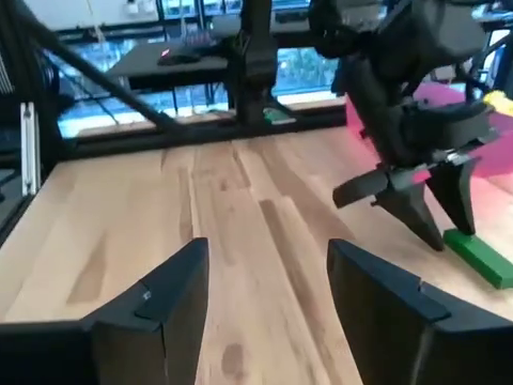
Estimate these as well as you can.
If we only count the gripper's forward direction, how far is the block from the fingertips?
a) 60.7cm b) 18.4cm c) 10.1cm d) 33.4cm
b
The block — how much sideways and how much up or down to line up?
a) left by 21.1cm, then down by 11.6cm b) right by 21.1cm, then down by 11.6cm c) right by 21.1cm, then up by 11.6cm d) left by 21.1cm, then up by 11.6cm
b
